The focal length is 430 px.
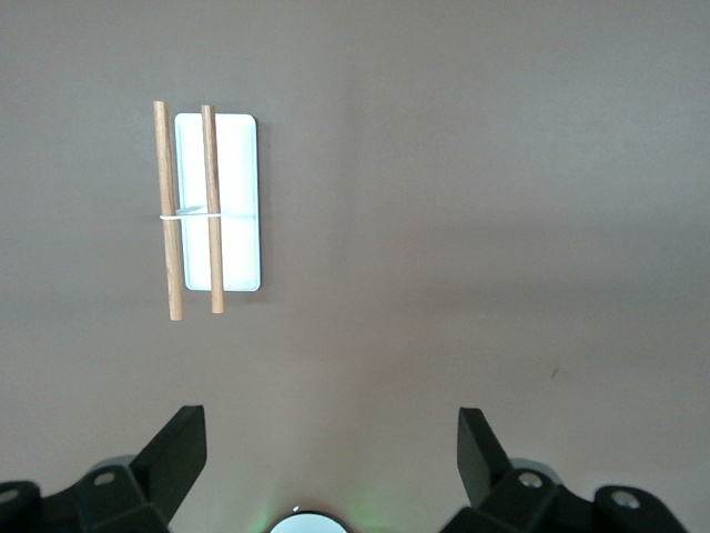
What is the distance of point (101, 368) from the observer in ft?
2.13

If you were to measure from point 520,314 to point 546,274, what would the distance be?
69mm

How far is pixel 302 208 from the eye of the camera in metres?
0.60

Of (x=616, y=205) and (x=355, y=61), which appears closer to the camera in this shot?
(x=355, y=61)

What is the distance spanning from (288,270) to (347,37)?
0.32 m

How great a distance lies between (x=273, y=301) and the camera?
629 millimetres

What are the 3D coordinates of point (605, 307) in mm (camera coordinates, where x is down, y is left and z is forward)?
(53, -366, 634)

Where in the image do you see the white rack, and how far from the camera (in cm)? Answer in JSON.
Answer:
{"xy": [236, 200], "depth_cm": 59.1}

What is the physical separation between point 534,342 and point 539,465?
0.21 meters

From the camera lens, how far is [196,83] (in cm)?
56.4

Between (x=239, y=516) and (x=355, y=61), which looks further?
(x=239, y=516)

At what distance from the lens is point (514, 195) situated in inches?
23.55

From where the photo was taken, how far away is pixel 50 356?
64.5 cm

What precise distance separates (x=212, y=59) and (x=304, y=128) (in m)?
0.15

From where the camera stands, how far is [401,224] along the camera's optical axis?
0.61m

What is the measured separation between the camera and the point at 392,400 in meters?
0.66

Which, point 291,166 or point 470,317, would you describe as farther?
point 470,317

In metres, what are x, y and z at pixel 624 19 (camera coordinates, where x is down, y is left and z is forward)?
(-0.325, -0.343, 0.551)
